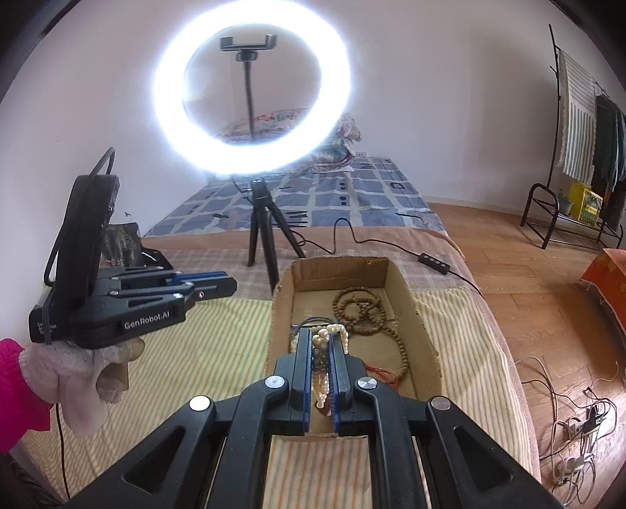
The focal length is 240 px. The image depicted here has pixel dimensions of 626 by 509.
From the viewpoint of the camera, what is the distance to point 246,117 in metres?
1.32

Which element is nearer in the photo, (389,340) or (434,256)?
(389,340)

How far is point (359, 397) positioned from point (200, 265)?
509 millimetres

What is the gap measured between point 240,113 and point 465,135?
1.55 metres

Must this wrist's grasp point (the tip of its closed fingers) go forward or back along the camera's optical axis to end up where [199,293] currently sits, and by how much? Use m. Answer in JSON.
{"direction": "forward", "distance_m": 0.047}

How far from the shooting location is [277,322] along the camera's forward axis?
0.29m

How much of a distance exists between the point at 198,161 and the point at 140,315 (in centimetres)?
26.8

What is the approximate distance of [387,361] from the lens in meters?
0.29

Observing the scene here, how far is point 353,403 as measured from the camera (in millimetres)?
71

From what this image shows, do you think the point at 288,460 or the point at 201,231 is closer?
the point at 288,460

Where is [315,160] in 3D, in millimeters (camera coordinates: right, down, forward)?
(4, -530, 1059)

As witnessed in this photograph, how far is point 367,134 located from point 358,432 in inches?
64.79

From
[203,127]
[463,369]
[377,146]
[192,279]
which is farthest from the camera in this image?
[377,146]

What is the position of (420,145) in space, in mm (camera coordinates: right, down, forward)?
(711, -859, 1349)

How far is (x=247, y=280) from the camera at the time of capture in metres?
0.45

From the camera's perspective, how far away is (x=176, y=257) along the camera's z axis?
20.99 inches

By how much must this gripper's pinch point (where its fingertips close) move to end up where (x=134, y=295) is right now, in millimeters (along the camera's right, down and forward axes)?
(-124, -21, 1)

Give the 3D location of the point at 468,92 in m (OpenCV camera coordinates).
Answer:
(1.032, -1.202, 1.020)

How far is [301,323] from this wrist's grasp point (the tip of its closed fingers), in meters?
0.23

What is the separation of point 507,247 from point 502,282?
410 millimetres

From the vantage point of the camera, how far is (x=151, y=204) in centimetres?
74.6

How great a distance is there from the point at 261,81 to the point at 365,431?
172.2 centimetres

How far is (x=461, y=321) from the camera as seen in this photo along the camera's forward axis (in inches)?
12.73

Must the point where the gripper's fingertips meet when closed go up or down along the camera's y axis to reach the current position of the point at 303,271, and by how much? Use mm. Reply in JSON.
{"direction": "up", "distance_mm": 38}

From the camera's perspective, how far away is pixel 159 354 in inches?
12.21

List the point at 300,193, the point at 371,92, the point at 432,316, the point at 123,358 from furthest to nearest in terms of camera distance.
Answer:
1. the point at 371,92
2. the point at 300,193
3. the point at 432,316
4. the point at 123,358
